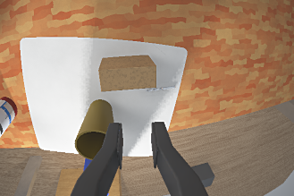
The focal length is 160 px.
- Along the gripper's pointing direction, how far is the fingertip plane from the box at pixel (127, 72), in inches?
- 4.6 inches
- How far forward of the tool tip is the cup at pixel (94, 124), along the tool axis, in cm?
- 9.0 centimeters
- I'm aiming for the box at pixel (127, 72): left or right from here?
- Left
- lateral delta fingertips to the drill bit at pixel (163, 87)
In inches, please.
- Right: 2.1 inches
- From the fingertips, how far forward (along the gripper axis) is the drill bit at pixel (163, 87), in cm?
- 18.8 centimeters
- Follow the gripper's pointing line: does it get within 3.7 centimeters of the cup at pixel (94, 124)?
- No
